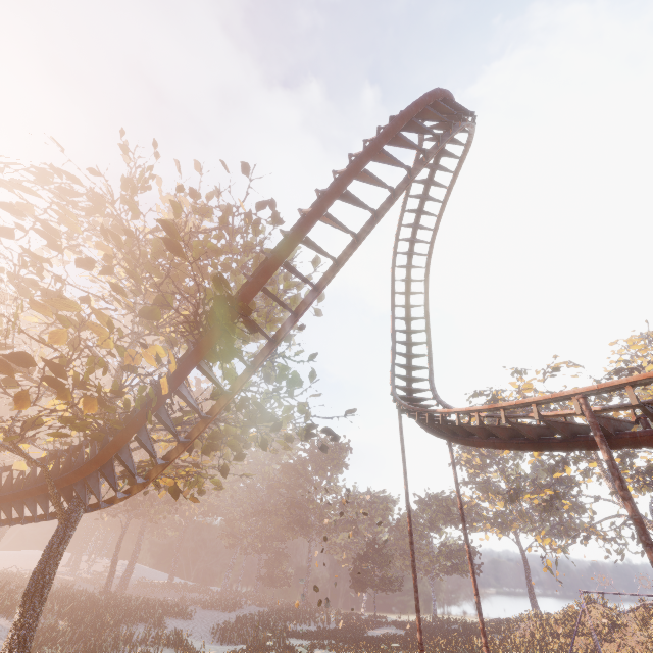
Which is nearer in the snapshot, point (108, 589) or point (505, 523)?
point (108, 589)

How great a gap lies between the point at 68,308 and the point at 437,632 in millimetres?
53068

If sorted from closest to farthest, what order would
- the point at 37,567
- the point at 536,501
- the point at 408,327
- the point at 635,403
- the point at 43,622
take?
the point at 635,403
the point at 37,567
the point at 408,327
the point at 43,622
the point at 536,501

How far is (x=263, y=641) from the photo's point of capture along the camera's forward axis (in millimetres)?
28516

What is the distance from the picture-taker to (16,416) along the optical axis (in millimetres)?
8422

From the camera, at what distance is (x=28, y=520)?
12.8 meters

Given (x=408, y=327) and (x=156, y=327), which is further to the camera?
(x=408, y=327)

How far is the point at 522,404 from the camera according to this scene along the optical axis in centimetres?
800

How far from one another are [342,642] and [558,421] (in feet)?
117

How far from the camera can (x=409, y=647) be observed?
2916cm

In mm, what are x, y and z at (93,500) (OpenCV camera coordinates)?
(-29143, 21745, 40812)

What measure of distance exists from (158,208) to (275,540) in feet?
257

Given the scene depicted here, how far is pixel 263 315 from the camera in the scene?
15.5 meters

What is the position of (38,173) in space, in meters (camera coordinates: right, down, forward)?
(-9.46, -5.00, 10.71)

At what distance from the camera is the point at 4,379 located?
8602 millimetres

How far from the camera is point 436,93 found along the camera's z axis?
1088 cm

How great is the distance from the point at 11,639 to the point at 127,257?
10.3m

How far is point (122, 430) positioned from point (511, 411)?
37.1 meters

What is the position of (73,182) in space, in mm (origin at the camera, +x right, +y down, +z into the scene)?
(-8242, -4712, 10656)

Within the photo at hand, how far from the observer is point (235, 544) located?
70.2 m

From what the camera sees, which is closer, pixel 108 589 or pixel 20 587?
pixel 20 587

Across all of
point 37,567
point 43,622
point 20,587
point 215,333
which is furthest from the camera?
point 20,587

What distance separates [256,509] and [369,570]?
114 ft
